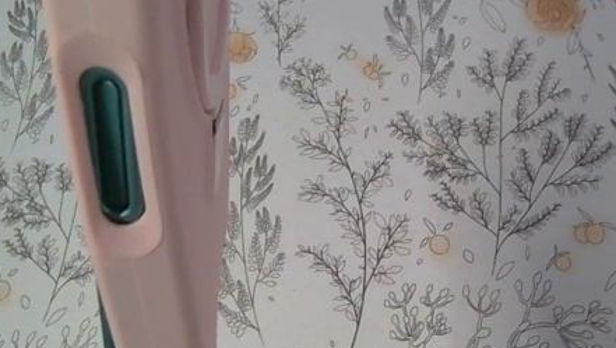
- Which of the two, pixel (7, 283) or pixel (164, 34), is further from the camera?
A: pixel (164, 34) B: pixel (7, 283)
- B
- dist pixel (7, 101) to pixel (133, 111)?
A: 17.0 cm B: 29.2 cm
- B
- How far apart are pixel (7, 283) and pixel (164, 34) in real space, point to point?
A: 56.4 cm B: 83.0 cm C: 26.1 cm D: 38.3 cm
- C
